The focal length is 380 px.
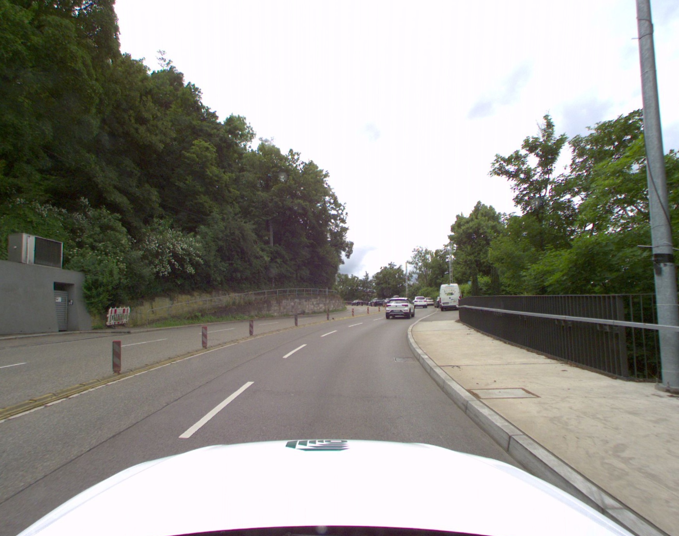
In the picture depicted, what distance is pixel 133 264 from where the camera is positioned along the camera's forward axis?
2083 cm

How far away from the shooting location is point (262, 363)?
8886 millimetres

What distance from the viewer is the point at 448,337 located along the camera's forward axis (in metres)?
12.6

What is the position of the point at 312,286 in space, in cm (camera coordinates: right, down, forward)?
(-346, 230, 4595)

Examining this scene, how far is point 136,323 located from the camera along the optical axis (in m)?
20.5

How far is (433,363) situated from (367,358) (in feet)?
6.96

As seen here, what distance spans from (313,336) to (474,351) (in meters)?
7.53

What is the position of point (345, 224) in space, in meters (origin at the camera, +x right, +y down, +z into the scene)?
(0.66, -5.94, 53.39)

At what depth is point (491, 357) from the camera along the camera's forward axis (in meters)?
8.44

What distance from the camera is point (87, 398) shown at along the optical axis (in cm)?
543

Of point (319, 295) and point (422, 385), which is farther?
point (319, 295)

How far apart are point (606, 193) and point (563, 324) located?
12.0 ft

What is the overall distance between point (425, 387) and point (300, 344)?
22.5 feet

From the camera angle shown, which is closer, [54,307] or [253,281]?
[54,307]

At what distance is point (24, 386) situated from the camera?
619cm

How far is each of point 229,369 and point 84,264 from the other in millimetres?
14088

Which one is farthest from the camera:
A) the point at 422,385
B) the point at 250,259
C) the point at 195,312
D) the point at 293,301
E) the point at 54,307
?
the point at 293,301

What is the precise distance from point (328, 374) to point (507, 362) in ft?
11.9

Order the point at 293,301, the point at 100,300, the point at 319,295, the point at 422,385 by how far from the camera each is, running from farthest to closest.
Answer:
the point at 319,295 > the point at 293,301 > the point at 100,300 > the point at 422,385

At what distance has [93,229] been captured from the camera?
2040 centimetres

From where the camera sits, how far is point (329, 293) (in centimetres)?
4830

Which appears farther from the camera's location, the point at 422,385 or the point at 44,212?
the point at 44,212

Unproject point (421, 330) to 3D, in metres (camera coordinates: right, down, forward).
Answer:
(3.35, 2.61, 15.83)
